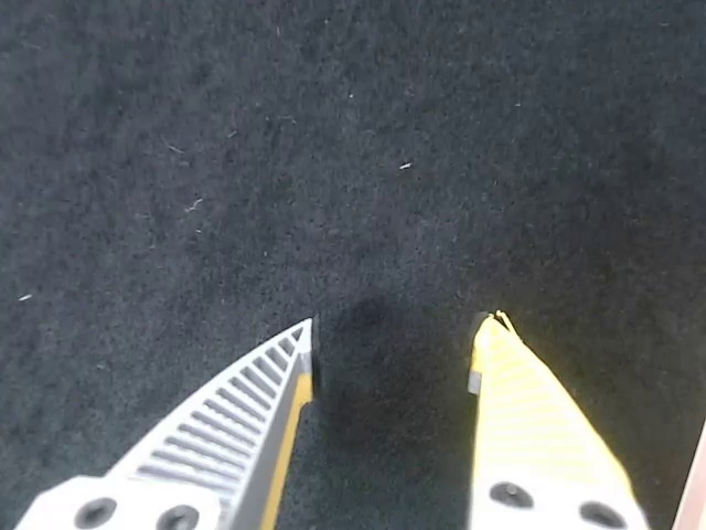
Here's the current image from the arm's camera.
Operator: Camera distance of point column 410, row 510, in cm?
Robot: 14.2 centimeters
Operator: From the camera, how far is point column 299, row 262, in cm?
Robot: 14.6 centimeters
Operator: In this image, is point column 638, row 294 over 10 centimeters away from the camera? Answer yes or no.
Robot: yes
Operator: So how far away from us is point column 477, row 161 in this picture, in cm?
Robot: 15.1 centimeters
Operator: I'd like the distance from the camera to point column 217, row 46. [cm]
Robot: 15.0 centimeters
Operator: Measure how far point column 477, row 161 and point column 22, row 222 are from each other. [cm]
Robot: 13.3 centimeters
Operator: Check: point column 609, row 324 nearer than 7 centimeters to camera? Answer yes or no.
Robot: no
